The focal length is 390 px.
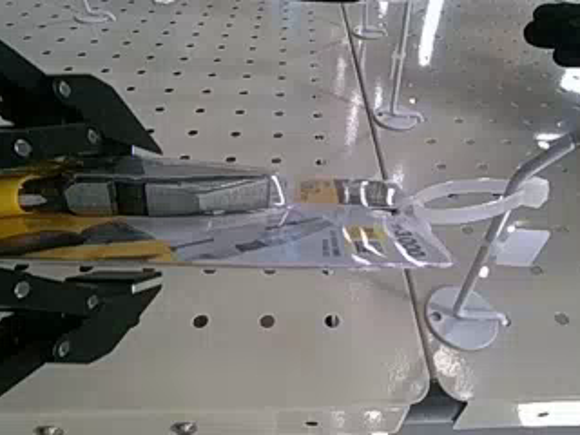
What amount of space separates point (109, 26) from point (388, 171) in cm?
32.9

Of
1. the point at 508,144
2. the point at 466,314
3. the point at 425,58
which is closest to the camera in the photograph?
the point at 466,314

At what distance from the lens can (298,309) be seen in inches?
7.09

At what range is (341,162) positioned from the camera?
0.257 m

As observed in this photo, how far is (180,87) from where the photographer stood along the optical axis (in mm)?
321

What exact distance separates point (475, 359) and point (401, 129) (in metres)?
0.177

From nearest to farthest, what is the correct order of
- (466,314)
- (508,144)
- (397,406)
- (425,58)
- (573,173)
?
(397,406) → (466,314) → (573,173) → (508,144) → (425,58)

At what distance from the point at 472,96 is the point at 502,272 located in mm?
192

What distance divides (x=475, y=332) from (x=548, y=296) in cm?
4.9

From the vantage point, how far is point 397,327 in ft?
0.569

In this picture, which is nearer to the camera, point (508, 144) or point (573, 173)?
point (573, 173)

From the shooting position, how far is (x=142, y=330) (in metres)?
0.173

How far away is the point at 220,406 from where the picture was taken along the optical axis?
0.495ft

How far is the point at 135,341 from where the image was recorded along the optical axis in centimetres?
16.9

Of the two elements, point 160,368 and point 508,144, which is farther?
point 508,144

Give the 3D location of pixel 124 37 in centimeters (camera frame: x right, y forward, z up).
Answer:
(-15.7, 38.7, 17.2)

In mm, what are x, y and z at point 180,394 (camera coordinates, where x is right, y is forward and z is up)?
(-42, 154, -68)

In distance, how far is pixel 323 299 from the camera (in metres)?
0.184

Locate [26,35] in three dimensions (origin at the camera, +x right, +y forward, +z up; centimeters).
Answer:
(-24.2, 38.4, 16.9)

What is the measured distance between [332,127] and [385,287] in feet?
0.459

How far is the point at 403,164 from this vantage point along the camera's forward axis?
25.7cm

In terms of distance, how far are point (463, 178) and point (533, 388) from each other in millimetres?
136

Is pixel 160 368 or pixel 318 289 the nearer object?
pixel 160 368
